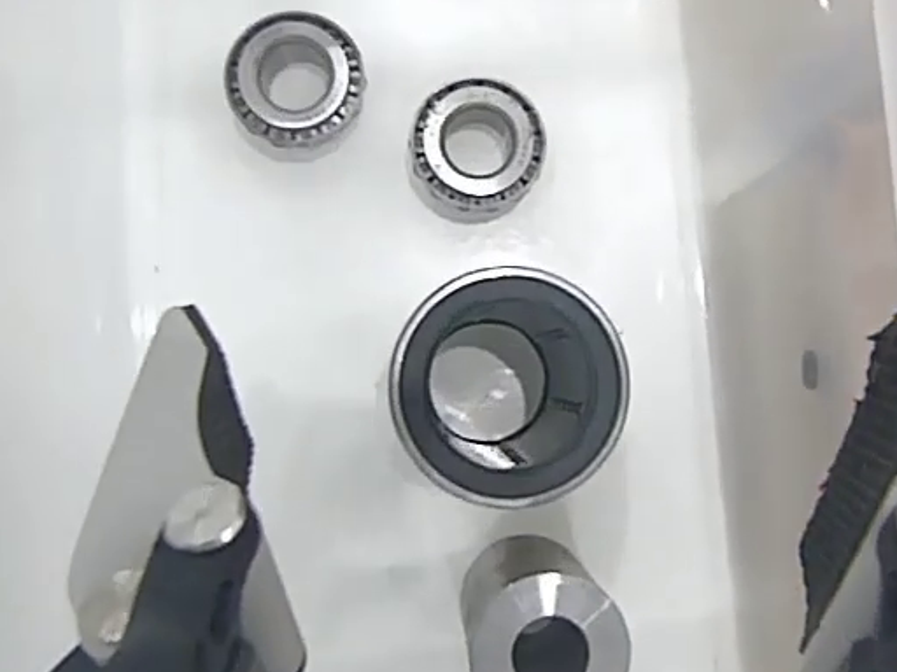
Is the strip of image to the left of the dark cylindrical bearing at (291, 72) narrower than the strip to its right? yes
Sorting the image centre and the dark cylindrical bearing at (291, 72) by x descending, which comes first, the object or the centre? the centre
